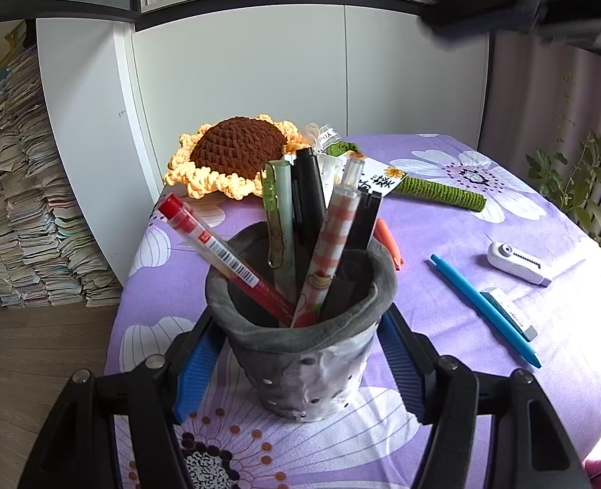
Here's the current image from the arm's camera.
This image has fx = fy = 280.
| range to the spot at pixel (460,367) | 69 millimeters |
| distance camera to the spot at pixel (420,357) | 77 millimeters |
| farthest of the spot at pixel (126,350) and the spot at pixel (145,206) | the spot at pixel (145,206) |
| nearer item, the spot at pixel (218,270) vs the spot at pixel (540,224) | the spot at pixel (218,270) |
| distance camera to the spot at pixel (138,291) | 223 millimeters |
| the spot at pixel (145,206) distance from the spot at pixel (540,224) | 811 millimeters |
